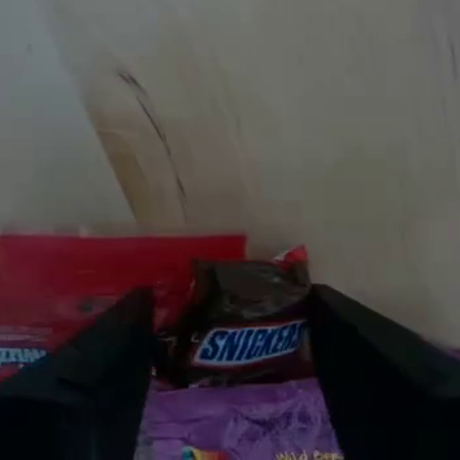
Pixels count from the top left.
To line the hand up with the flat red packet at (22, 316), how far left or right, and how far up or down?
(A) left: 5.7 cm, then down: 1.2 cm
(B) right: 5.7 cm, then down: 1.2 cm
A
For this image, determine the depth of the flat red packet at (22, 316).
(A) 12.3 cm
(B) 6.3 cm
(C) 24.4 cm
A
